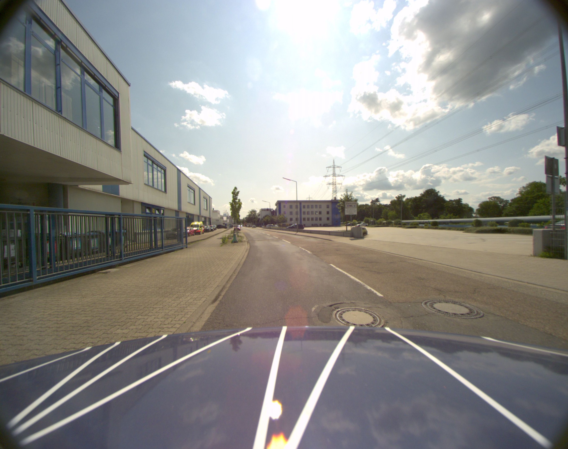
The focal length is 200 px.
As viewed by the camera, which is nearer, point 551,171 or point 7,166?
point 551,171

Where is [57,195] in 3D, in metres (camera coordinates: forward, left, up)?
(11.20, 12.79, 1.78)

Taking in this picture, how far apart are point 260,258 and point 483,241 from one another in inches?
564

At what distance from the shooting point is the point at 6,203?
36.3ft

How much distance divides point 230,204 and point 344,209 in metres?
14.4

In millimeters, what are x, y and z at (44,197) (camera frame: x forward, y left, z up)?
(11424, 13782, 1689)

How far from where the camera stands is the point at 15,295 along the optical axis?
4548 millimetres

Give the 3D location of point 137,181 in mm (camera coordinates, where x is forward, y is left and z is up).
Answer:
(18895, 13950, 4271)

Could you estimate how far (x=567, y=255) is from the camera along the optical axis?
237 inches

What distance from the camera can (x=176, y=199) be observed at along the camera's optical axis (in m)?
29.7

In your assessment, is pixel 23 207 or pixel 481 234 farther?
pixel 481 234

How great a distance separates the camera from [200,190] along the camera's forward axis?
1856 inches

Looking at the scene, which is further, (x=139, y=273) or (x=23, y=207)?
(x=23, y=207)

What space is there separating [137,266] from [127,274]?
4.83 ft

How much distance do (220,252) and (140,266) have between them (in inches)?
180

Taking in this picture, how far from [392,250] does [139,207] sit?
22.3m

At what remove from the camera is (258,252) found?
11.9 m

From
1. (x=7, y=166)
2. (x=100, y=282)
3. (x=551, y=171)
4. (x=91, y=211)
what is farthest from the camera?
(x=91, y=211)

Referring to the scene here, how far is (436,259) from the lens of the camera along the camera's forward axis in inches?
305

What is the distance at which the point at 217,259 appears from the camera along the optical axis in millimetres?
9780

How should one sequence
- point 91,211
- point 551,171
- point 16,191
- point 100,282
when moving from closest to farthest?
point 100,282
point 551,171
point 16,191
point 91,211

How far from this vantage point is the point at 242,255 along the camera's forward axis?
447 inches

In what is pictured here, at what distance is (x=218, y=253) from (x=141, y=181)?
14068mm
